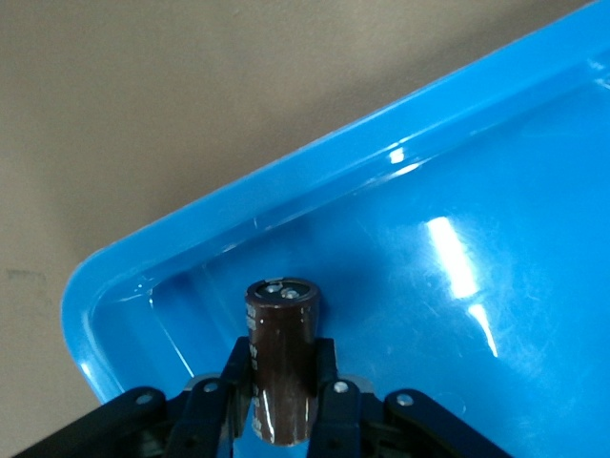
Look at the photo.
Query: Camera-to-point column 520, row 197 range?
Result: As far as I can tell, point column 520, row 197 is 14.6 centimetres from the camera.
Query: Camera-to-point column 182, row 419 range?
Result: As far as I can tell, point column 182, row 419 is 9.5 centimetres from the camera.
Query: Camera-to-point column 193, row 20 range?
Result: As far as I can tell, point column 193, row 20 is 14.7 centimetres from the camera.
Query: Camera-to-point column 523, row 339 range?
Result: As far as I can tell, point column 523, row 339 is 16.0 centimetres from the camera.
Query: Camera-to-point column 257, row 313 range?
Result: As far as I can tell, point column 257, row 313 is 13.6 centimetres from the camera.
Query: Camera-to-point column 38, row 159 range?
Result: As far as I can tell, point column 38, row 159 is 16.6 centimetres from the camera.
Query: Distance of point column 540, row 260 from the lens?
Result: From the viewpoint of this photo, point column 540, row 260 is 15.1 centimetres away.
